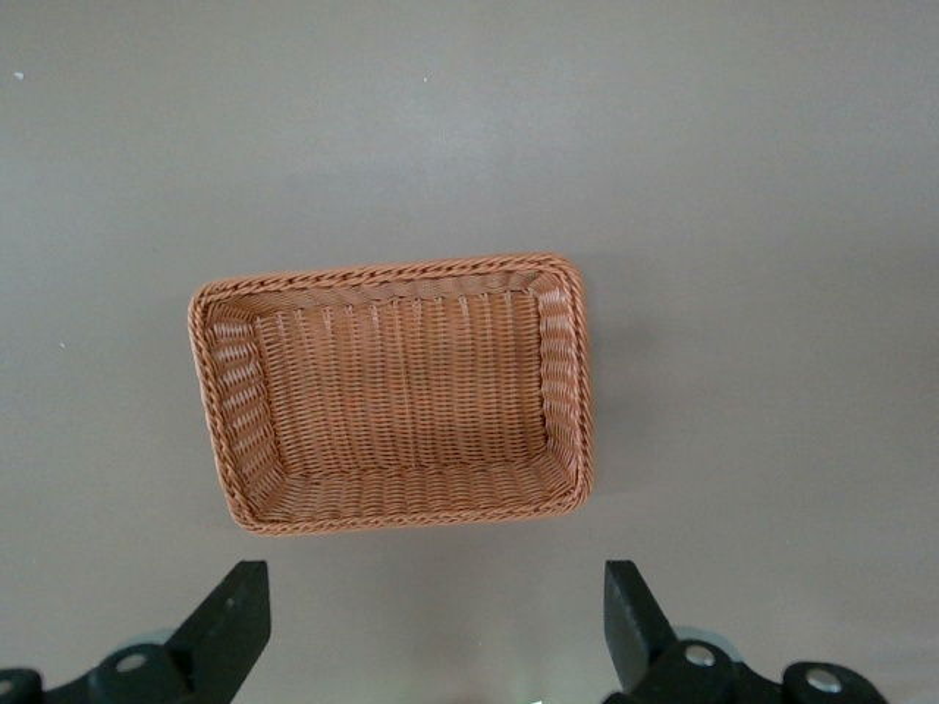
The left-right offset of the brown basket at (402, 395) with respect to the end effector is 6cm to the left.
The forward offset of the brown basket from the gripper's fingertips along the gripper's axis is 40cm.
